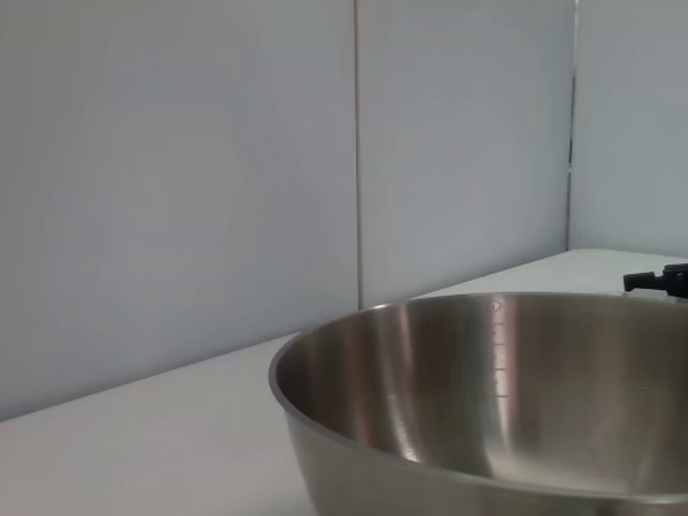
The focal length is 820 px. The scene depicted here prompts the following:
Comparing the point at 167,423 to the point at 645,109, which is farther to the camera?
the point at 645,109

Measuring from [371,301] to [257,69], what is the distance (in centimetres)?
24.1

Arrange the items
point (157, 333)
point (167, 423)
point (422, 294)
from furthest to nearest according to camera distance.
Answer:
point (422, 294)
point (157, 333)
point (167, 423)

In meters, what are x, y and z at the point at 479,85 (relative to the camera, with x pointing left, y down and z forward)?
(-0.132, -0.170, 0.822)

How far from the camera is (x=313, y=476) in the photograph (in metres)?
0.266

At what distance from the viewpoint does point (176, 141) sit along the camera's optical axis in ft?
1.855

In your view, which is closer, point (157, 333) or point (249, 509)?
point (249, 509)

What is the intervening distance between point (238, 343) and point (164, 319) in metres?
0.075

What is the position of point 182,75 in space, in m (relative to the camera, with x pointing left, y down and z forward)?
(0.111, -0.125, 0.562)

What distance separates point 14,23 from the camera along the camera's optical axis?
47.4cm

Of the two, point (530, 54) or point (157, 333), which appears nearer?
point (157, 333)

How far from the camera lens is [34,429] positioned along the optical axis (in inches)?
19.09

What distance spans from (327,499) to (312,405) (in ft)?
0.223

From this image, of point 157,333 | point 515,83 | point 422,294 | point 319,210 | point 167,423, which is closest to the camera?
point 167,423

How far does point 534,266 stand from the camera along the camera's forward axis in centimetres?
89.7

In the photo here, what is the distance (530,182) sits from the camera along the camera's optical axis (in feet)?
3.015

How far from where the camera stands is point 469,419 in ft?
1.270

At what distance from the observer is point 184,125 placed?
22.41 inches

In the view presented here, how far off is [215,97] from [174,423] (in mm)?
237

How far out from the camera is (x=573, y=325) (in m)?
0.389

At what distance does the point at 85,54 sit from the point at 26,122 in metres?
0.058

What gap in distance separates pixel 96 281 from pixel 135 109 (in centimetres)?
11.7

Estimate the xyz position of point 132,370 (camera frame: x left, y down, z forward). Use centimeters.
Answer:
(14.8, 7.9, 56.7)
